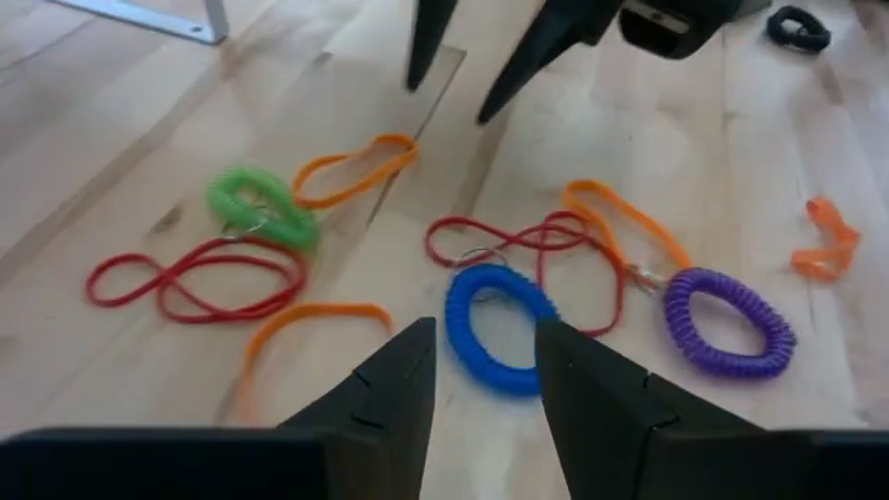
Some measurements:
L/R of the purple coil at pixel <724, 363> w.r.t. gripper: right
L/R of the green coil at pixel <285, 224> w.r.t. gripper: left
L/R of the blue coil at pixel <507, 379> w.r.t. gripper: right
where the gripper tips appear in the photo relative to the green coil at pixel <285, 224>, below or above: below
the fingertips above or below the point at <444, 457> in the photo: above
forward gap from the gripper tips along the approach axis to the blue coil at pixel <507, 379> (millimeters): 45
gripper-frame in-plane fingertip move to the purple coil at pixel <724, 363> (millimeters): right 100; down 47
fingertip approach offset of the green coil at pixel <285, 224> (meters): 0.098
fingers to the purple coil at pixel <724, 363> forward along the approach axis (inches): 2.2
